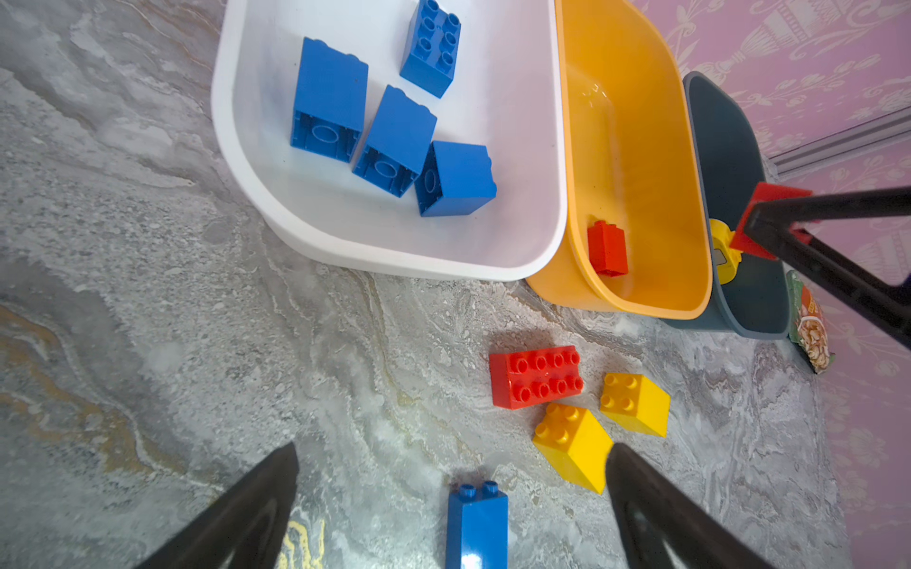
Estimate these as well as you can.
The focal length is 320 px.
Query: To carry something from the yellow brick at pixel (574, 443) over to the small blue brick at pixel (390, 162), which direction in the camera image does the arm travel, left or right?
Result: left
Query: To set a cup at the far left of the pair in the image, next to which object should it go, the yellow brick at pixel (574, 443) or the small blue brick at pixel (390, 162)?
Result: the small blue brick
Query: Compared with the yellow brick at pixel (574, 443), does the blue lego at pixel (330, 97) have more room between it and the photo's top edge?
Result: no
